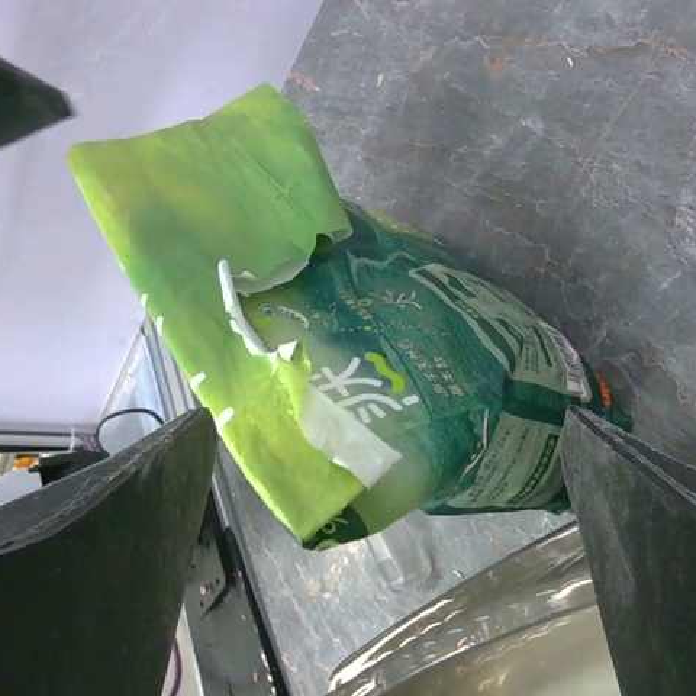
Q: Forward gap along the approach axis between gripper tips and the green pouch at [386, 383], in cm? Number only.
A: 3.6
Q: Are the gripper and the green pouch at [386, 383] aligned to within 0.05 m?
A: Yes.
